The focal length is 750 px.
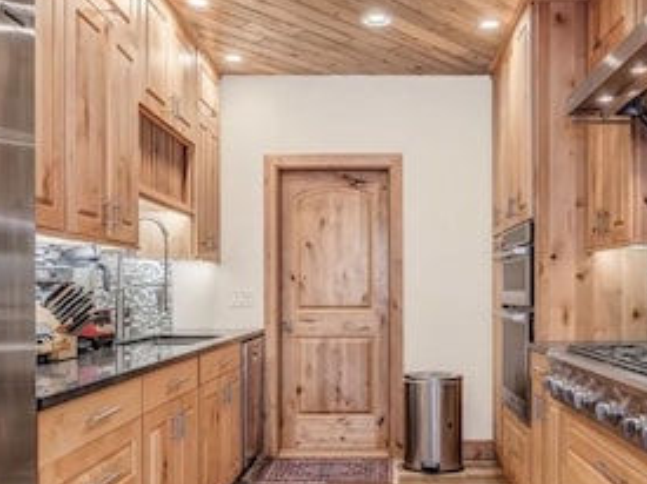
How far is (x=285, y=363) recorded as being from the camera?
17.5ft

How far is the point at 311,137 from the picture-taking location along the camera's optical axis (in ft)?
17.4

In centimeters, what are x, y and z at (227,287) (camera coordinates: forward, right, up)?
(528, -65, -33)

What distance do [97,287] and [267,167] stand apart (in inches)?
74.9

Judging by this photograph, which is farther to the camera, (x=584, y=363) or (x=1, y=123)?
(x=584, y=363)

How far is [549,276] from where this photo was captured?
3676mm

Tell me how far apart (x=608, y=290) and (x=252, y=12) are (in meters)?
2.38

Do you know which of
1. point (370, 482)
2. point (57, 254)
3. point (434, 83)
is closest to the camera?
point (57, 254)

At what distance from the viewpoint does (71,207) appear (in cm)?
270

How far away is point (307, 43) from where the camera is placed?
4.66 m

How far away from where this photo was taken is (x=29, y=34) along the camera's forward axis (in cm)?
186

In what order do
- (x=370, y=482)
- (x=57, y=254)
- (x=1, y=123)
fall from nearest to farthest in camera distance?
1. (x=1, y=123)
2. (x=57, y=254)
3. (x=370, y=482)

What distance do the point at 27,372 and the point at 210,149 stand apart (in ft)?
11.2

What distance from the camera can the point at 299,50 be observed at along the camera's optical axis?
4805 millimetres

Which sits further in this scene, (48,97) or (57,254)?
(57,254)

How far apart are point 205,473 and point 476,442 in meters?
2.18

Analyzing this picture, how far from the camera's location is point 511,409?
4.18m

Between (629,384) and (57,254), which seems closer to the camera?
(629,384)

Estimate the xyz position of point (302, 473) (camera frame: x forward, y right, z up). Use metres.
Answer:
(4.65, -0.13, -1.46)

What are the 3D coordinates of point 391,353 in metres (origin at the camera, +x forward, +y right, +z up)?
(5.16, 0.48, -0.78)

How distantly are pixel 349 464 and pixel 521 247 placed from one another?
193 cm

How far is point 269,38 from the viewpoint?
4.61m

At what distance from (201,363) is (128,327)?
74 cm
